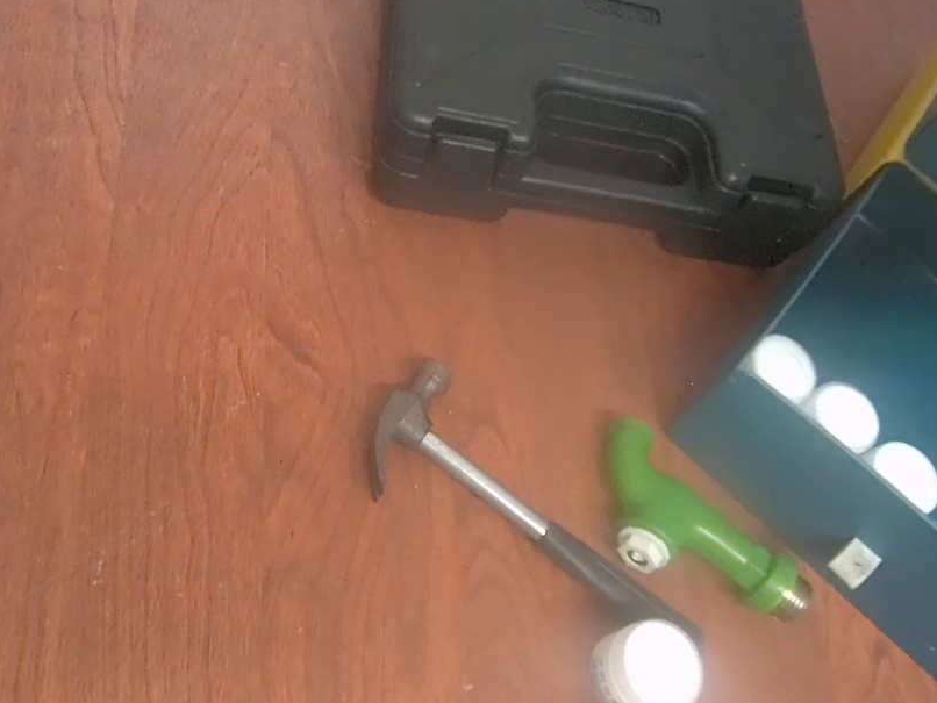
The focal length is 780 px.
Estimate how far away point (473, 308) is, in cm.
39.2
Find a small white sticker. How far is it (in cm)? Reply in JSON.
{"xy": [858, 558], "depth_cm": 34.2}
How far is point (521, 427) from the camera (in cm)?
37.2
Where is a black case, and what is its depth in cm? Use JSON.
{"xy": [594, 55], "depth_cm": 38.4}
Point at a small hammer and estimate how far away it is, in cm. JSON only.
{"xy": [632, 602], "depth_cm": 34.0}
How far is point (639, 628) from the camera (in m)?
0.31
